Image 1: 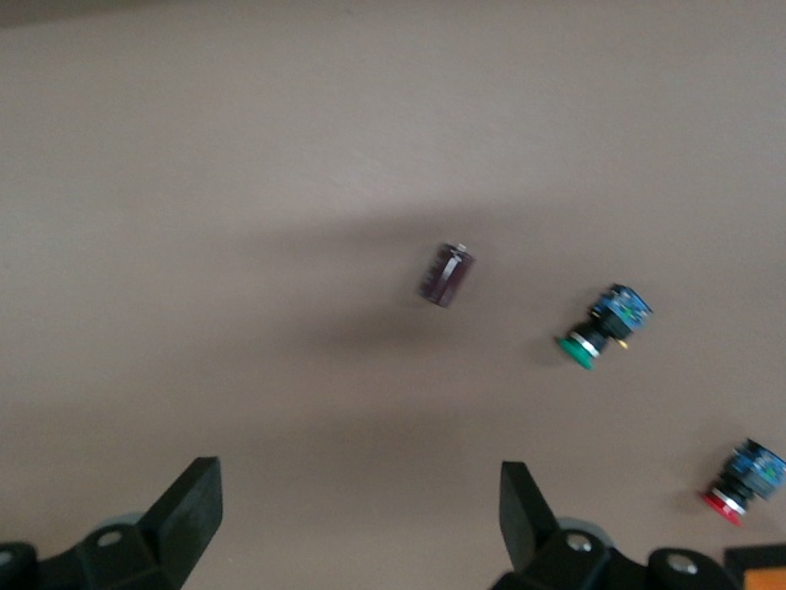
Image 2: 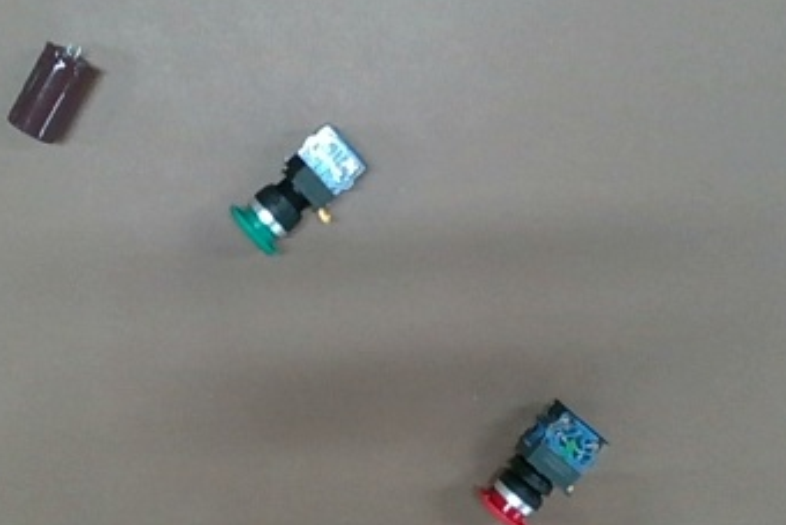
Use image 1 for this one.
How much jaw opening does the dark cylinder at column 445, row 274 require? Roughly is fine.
3 centimetres.

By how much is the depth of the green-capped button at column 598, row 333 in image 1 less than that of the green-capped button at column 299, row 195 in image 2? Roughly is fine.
8 centimetres.

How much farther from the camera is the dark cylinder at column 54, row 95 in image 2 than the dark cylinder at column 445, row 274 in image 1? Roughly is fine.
9 centimetres.

